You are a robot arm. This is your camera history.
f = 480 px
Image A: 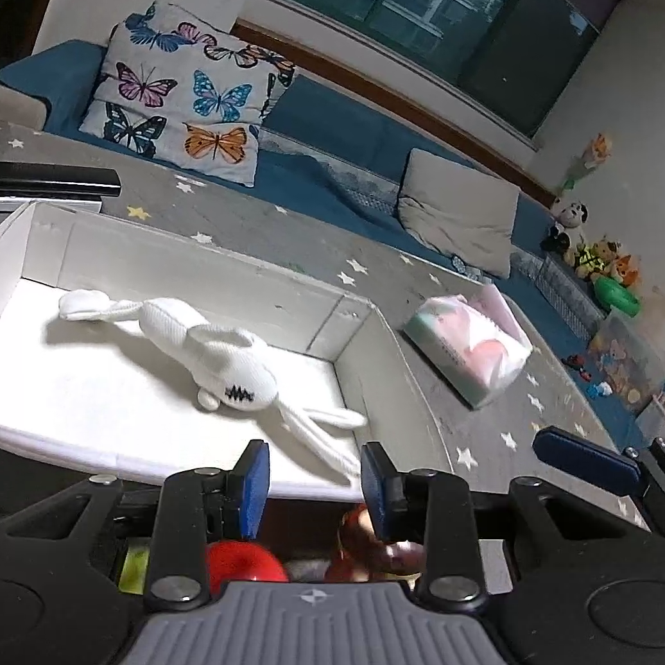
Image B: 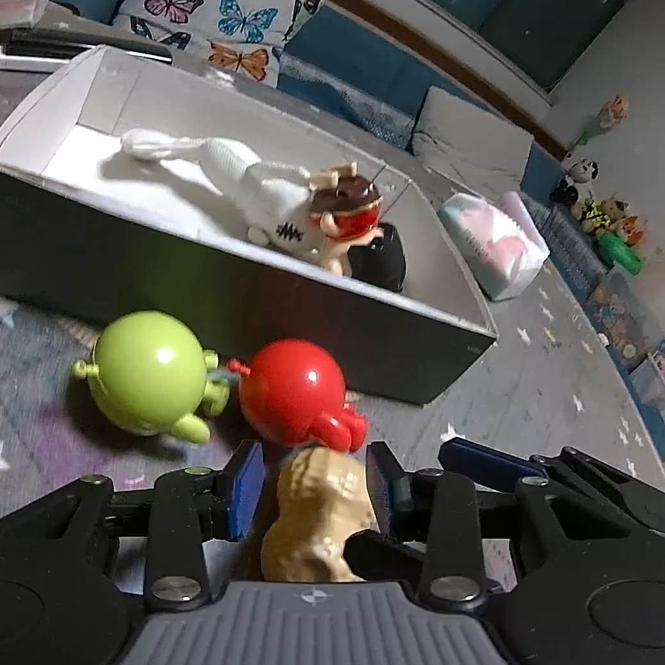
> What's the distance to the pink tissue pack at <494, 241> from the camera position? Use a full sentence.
Along the camera's viewing axis, the pink tissue pack at <494, 241> is 47.7 centimetres out.
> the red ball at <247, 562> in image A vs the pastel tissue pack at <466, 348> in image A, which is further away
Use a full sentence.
Between the red ball at <247, 562> in image A and the pastel tissue pack at <466, 348> in image A, the greater distance from the camera belongs to the pastel tissue pack.
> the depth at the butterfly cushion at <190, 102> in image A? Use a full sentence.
Measured from the camera, the butterfly cushion at <190, 102> in image A is 140.2 centimetres away.
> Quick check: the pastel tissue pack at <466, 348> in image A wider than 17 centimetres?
No
